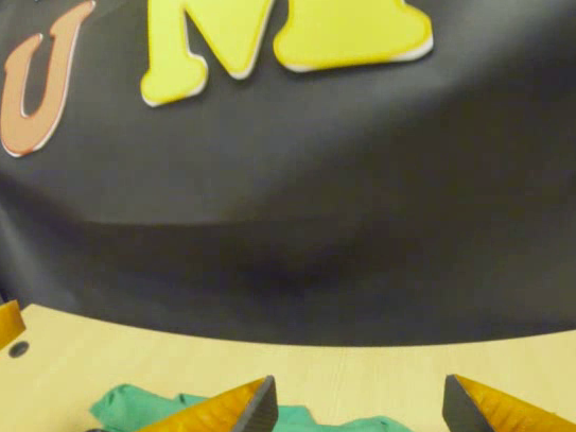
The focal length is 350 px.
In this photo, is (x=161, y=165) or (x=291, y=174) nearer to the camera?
(x=291, y=174)

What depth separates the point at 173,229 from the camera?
0.420 meters

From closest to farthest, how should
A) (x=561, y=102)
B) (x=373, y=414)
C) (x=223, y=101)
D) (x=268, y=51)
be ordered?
(x=561, y=102) < (x=373, y=414) < (x=268, y=51) < (x=223, y=101)

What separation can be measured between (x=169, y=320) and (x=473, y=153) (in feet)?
1.688

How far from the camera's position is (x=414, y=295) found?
13.86 inches

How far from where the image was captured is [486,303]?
0.326 metres

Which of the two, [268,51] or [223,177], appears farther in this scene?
[223,177]

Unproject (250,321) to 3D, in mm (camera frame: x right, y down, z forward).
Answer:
(-56, 163, 451)

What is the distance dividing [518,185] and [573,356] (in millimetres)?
239

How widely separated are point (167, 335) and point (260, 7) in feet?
1.567

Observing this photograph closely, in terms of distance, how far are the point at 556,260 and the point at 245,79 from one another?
39.2cm

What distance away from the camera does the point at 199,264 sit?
1.423 ft

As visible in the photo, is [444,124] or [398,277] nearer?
[444,124]

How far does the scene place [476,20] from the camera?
0.208 m

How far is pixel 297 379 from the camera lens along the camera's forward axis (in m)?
0.334

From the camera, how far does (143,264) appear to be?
474 millimetres

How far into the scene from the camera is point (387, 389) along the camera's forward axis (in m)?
0.294

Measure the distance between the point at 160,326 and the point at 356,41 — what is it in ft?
1.816

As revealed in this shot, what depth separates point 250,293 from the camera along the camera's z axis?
0.428 metres

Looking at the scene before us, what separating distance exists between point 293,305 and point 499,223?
0.873 ft

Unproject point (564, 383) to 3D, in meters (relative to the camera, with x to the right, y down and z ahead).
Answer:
(0.275, 0.196, 0.219)

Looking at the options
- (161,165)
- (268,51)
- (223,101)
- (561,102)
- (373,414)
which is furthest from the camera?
(161,165)

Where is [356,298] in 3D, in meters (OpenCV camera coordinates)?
(0.078, 0.109, 0.378)
